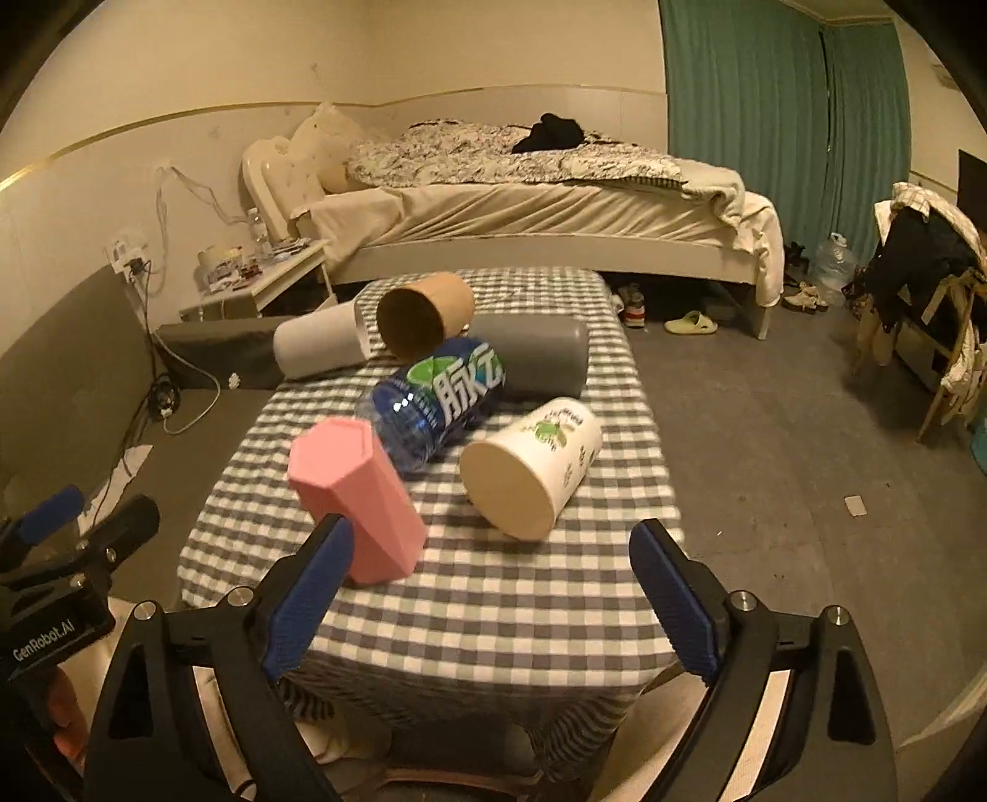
Moving a pointer rightward across the image, is the pink hexagonal cup located at [355, 500] reached after the grey cup located at [530, 355]?
no
A person stands across from the camera looking straight at it. To that person, is the pink hexagonal cup located at [355, 500] on the left or right side of the grey cup located at [530, 355]?
right
